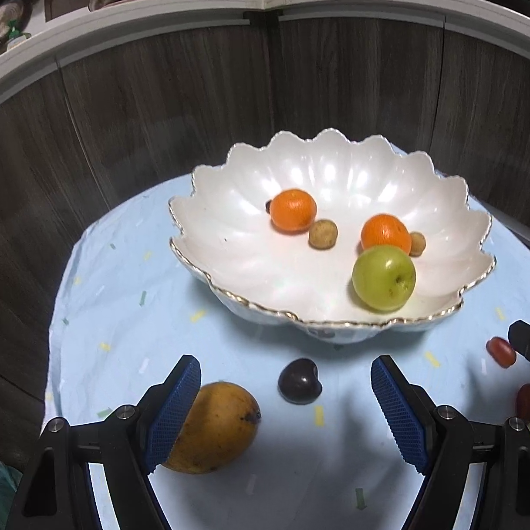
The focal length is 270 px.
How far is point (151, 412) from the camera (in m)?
0.071
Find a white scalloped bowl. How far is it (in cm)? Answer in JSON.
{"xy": [268, 275], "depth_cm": 23.0}
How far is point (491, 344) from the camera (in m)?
0.170
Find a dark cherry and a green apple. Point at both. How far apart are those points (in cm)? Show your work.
Dark cherry: pixel (299, 386), depth ≈ 15.6 cm
Green apple: pixel (384, 277), depth ≈ 17.3 cm
Gap across the image ≈ 8.9 cm
Depth gap = 17.3 − 15.6 = 1.7 cm
Straight-line distance = √(gap across the image² + depth gap²) = √(8.9² + 1.7²) = 9.1 cm
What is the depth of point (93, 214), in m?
0.354
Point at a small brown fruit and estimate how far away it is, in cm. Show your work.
Pixel: (323, 230)
Edges: (323, 219), (323, 249)
Apparent size = 249 − 219 = 30 px
True size ≈ 2.7 cm
Depth = focal length × true size ÷ apparent size = 270 × 2.7 ÷ 30 = 24.3 cm
